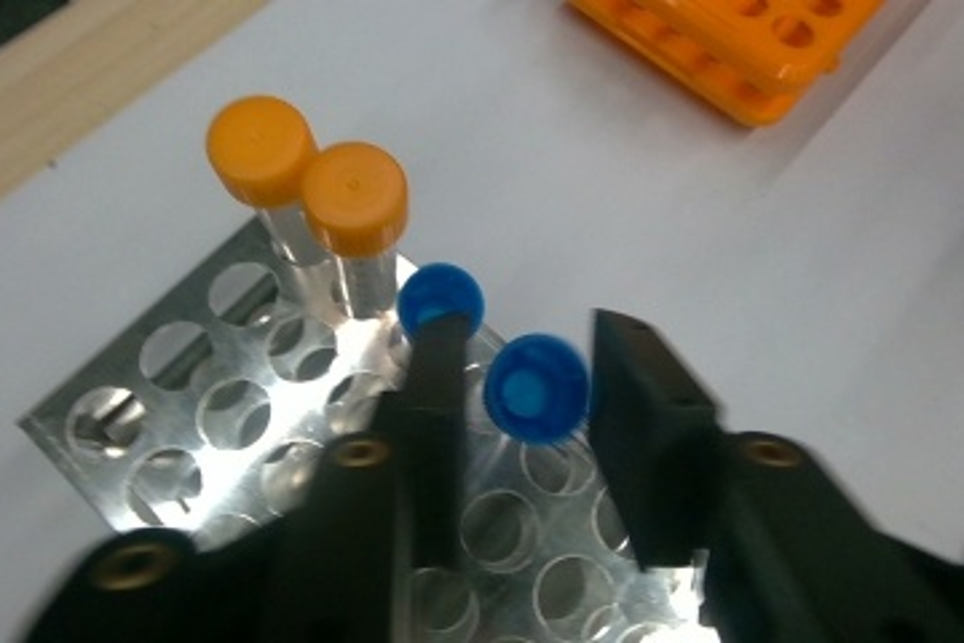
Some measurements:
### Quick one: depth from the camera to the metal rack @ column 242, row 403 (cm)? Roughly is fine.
Looks like 15 centimeters.

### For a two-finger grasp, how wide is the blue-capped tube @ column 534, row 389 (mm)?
Something like 15 millimeters.

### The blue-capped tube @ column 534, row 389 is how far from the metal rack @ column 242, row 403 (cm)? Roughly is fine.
I'd say 10 centimeters.

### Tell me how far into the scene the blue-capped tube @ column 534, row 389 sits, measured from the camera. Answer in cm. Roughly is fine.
I'd estimate 8 centimeters.

